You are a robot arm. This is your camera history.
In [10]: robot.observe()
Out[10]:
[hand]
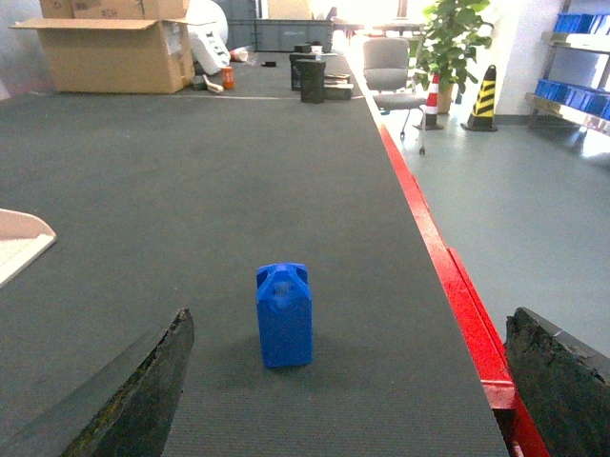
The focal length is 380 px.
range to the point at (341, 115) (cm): 116.4
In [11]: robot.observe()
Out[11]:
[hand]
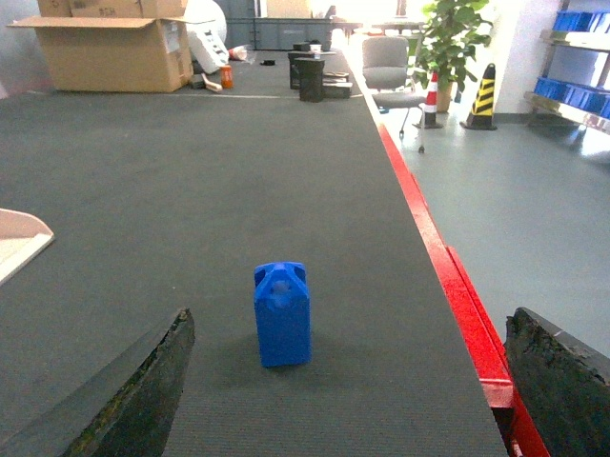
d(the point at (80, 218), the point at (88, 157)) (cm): 31.0
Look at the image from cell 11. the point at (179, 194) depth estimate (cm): 67.0
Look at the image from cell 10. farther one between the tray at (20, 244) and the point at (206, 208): point at (206, 208)
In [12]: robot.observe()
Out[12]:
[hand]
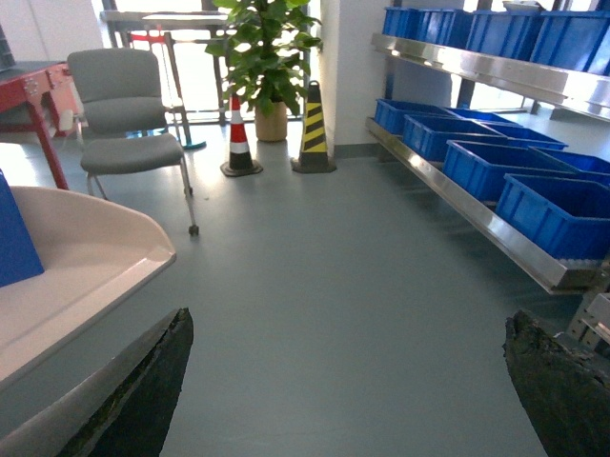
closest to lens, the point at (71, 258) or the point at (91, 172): point at (71, 258)
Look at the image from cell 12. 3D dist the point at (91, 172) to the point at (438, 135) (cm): 177.3
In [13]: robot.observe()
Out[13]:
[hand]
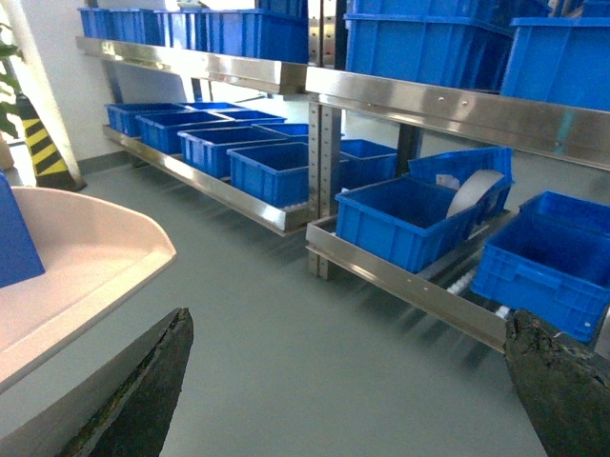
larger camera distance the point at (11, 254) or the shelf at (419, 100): shelf at (419, 100)
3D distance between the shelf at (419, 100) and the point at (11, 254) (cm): 88.5
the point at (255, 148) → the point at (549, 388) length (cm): 183.0
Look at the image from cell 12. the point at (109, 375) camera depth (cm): 7.3
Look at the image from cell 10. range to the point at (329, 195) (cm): 67.9
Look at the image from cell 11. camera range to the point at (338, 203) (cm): 64.9
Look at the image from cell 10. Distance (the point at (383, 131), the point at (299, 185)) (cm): 41.1
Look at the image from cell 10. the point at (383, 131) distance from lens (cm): 101.9
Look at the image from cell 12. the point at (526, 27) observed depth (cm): 136.2
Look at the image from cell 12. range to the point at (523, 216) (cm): 144.7
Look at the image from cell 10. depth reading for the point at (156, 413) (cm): 8.1
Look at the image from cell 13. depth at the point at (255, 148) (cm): 182.4
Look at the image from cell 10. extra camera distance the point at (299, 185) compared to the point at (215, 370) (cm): 38.2
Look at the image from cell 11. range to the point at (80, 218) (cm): 59.1
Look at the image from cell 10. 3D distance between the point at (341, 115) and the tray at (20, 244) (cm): 89.9
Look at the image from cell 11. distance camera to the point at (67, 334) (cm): 37.7
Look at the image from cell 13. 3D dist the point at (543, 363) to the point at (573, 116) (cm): 82.8
